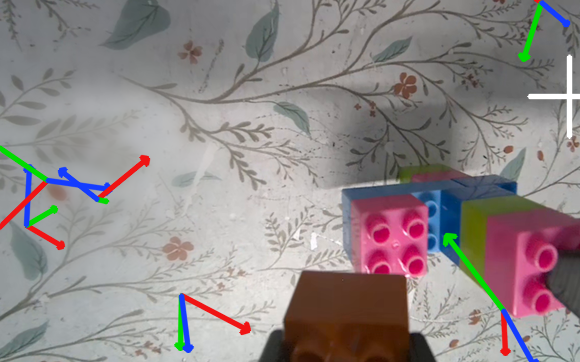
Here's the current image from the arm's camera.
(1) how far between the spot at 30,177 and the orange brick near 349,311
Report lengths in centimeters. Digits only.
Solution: 18.1
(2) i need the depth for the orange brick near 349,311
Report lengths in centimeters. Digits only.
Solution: 8.9
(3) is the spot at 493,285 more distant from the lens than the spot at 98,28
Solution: No.
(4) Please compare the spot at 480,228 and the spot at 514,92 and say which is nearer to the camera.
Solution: spot at 480,228
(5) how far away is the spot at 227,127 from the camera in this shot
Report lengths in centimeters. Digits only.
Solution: 20.4
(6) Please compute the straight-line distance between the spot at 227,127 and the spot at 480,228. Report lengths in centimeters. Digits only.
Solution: 14.2
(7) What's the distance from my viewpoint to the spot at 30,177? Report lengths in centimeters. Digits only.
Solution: 20.1
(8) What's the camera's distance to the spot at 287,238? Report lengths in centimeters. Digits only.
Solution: 22.2
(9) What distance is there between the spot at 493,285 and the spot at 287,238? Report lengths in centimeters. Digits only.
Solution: 12.6
